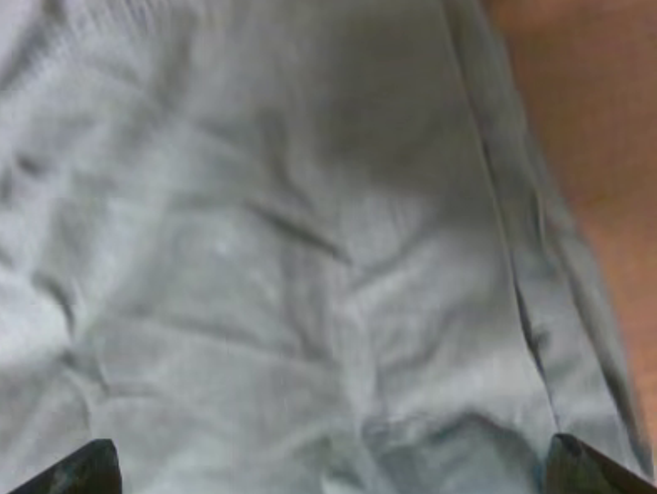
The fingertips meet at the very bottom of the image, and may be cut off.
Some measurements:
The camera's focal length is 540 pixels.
In the tool frame, what is the left/right and up/down move toward the grey cloth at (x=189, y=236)? A rough figure will do.
left: 53 mm; up: 2 mm
How far ahead of the fingertips, in the direction they point, is the grey cloth? A rough figure will do.
121 mm
